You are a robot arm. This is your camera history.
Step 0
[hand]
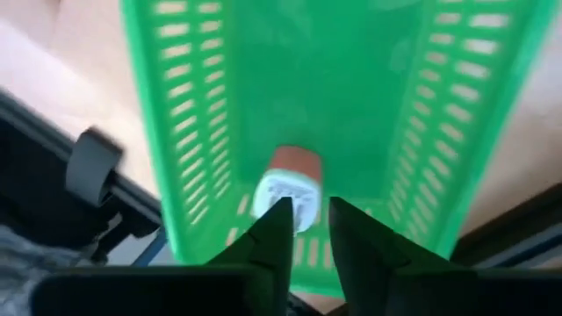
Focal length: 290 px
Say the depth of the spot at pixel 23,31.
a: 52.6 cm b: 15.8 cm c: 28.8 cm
b
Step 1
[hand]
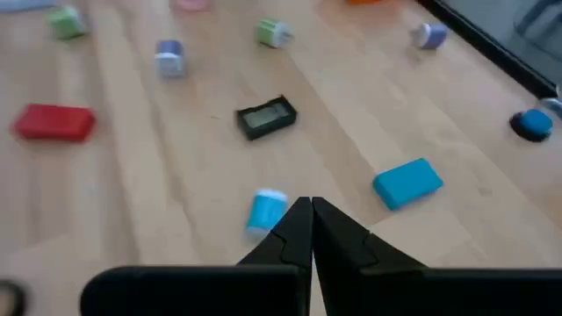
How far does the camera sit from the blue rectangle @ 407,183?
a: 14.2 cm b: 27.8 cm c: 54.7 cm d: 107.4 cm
b
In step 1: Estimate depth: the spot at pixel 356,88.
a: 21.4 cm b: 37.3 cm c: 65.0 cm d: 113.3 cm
b
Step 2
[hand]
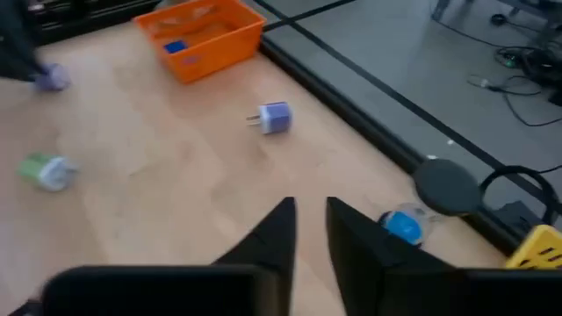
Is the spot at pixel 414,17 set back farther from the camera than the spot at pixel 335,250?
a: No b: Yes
b
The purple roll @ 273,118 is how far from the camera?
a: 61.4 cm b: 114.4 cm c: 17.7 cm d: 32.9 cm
d
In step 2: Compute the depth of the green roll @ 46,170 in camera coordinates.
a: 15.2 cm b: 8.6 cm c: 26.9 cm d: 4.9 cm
c
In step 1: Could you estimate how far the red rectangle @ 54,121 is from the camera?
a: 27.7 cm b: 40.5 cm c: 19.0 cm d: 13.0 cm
a
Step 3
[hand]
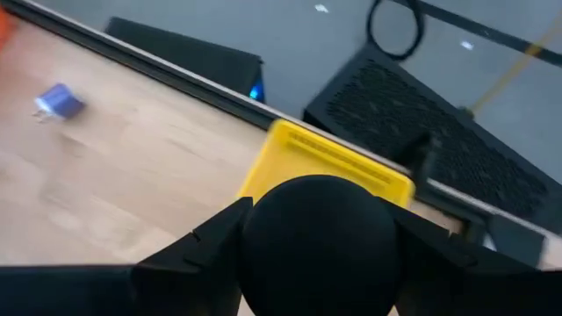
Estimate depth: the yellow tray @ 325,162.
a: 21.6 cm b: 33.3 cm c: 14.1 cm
b
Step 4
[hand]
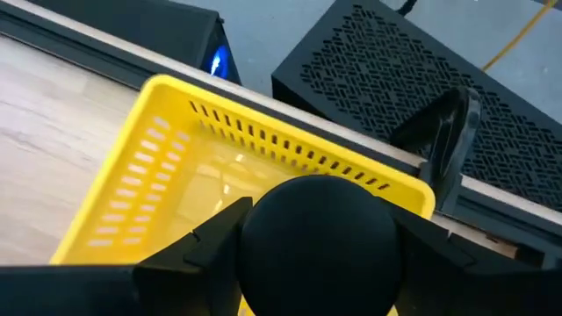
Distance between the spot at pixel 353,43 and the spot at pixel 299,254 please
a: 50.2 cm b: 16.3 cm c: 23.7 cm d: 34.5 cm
a
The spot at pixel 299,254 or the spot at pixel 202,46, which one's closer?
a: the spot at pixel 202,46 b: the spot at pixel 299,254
b
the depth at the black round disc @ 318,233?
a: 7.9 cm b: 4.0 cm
a
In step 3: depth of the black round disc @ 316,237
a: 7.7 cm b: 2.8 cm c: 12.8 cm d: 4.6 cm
a
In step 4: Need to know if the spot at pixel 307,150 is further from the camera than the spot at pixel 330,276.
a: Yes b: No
a
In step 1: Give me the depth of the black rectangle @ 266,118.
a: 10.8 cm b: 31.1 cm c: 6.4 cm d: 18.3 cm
b
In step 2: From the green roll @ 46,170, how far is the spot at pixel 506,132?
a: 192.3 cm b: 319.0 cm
a
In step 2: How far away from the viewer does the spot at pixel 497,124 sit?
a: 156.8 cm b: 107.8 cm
a
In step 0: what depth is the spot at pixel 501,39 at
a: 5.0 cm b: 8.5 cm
b
